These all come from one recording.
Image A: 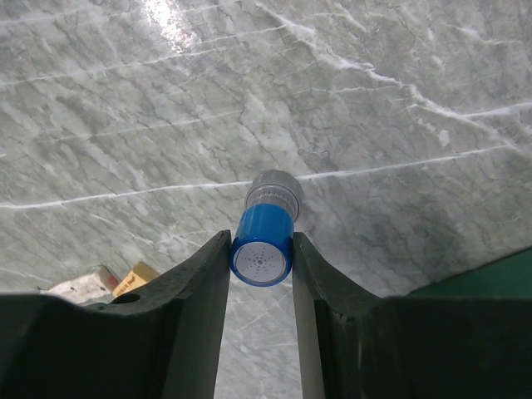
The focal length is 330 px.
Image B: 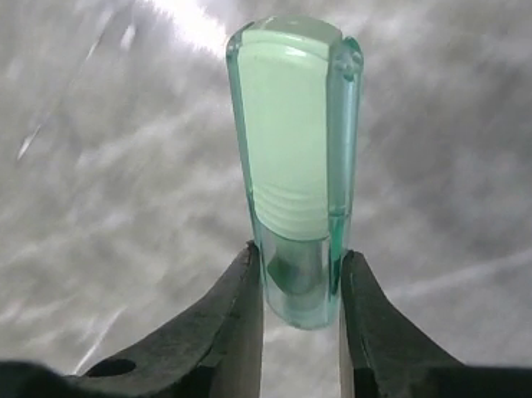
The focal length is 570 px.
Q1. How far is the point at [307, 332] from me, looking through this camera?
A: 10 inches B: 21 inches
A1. A

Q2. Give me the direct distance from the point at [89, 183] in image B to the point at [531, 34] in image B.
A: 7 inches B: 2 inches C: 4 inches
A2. A

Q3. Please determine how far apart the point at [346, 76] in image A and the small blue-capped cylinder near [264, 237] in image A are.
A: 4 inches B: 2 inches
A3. A

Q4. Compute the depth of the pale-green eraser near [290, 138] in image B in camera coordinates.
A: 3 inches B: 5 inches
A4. B

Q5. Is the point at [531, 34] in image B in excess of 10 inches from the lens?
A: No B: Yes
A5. A

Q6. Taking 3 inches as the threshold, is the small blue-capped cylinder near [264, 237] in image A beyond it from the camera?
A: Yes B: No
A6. A

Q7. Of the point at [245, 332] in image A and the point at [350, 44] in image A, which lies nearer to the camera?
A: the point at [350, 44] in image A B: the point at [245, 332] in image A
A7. A

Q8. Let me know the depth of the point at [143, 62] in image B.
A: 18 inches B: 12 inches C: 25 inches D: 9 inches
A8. D

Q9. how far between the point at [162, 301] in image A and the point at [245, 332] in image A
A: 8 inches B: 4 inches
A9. A

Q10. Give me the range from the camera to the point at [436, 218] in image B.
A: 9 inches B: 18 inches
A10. A

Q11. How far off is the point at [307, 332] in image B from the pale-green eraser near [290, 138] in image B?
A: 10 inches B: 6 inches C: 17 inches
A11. B

